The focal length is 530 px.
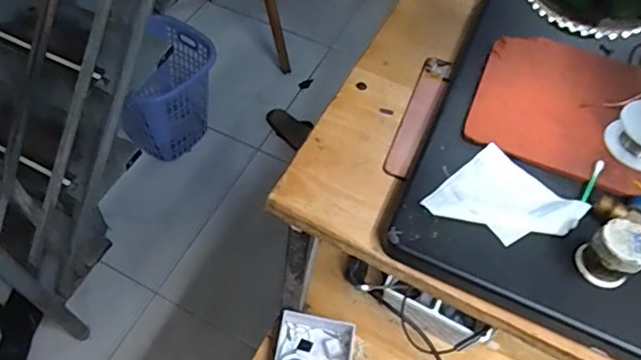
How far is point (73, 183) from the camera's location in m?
1.228

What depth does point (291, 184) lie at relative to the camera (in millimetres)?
464

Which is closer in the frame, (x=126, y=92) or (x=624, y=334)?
(x=624, y=334)

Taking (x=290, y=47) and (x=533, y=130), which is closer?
(x=533, y=130)

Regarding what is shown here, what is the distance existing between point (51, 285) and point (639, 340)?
1250mm

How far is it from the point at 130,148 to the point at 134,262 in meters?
0.452

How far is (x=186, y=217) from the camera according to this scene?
1707 mm

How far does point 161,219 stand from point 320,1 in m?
1.126

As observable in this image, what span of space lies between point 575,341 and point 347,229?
0.591ft

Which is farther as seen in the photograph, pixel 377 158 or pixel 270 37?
pixel 270 37

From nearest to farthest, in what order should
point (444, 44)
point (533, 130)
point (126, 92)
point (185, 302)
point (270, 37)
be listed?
point (533, 130)
point (444, 44)
point (126, 92)
point (185, 302)
point (270, 37)

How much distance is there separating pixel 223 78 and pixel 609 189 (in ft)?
5.417

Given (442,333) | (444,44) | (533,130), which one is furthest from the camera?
(442,333)

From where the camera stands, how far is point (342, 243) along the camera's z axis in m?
0.441

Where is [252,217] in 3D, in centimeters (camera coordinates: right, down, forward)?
(-21.3, 11.7, 164.3)

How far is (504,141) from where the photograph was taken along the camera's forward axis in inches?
18.40

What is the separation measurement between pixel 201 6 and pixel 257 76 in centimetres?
50.2

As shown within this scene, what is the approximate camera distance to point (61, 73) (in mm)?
1232

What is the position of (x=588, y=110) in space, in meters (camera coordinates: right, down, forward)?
(0.235, -0.061, 0.492)

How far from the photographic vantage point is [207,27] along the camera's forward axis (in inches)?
86.19

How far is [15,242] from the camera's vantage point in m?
1.386

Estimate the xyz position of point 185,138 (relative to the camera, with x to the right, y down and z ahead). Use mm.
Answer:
(-444, -135, 1711)

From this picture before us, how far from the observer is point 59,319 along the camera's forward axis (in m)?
1.314
